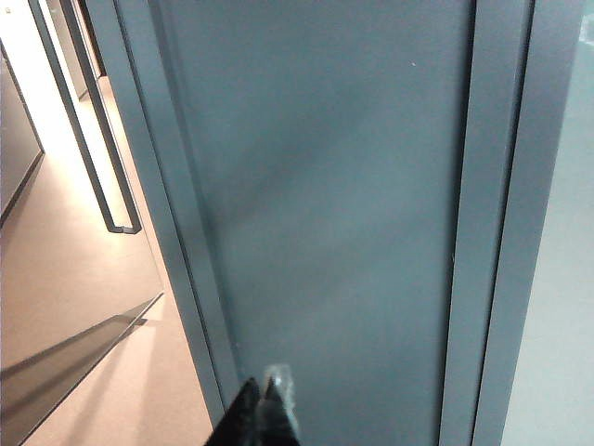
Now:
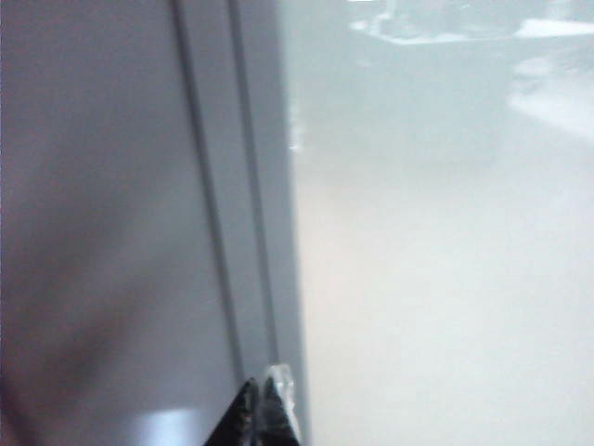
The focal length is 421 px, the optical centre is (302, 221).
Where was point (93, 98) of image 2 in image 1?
[370, 247]
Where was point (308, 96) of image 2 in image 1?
[551, 261]
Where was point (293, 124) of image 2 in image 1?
[532, 281]
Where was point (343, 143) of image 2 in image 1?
[578, 301]
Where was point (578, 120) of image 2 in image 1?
out of view
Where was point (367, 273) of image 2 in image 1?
[575, 404]
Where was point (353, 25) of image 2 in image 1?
out of view
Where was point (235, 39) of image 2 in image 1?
[496, 222]
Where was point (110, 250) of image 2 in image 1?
[355, 344]
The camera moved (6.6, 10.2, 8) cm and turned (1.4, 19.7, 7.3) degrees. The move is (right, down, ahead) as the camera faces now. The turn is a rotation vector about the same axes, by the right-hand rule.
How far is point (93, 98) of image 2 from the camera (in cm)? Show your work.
Same point in image 1: (370, 247)
Lens distortion: small
Corrected for the turn = (370, 247) rotated by (-1.4, -19.7, -7.3) degrees = (228, 258)
Shift in y = 258 − 98 = 160 px
Pixels from centre = 258 − 221 = 37 px
Depth = (focal length × move down − pixels from centre × move ahead) ÷ shift = (421 × 10.2 − 37 × 8) ÷ 160 = (4294.2 − 296) ÷ 160 = 3998.2 ÷ 160 = 25.0 cm
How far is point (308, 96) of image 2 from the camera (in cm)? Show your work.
Same point in image 1: (551, 261)
Lens distortion: small
Corrected for the turn = (551, 261) rotated by (-1.4, -19.7, -7.3) degrees = (387, 246)
Shift in y = 246 − 96 = 150 px
Pixels from centre = 246 − 221 = 25 px
Depth = (focal length × move down − pixels from centre × move ahead) ÷ shift = (421 × 10.2 − 25 × 8) ÷ 150 = (4294.2 − 200) ÷ 150 = 4094.2 ÷ 150 = 27.3 cm
